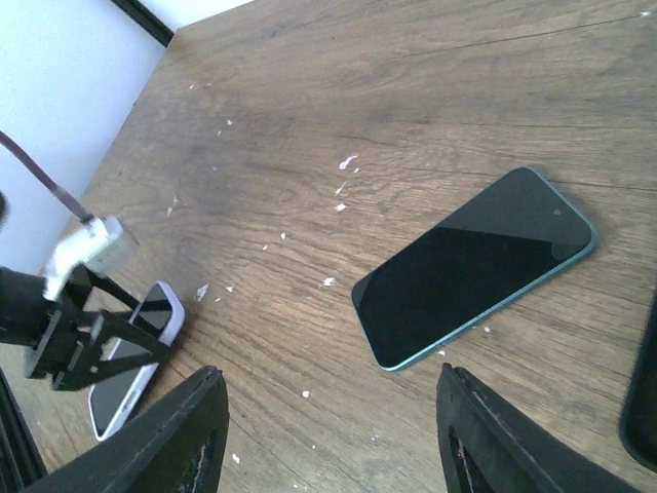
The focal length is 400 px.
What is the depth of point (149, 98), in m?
0.75
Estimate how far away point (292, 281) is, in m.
0.34
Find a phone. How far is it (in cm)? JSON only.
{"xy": [518, 233], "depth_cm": 23.6}
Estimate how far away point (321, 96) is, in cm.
42.5
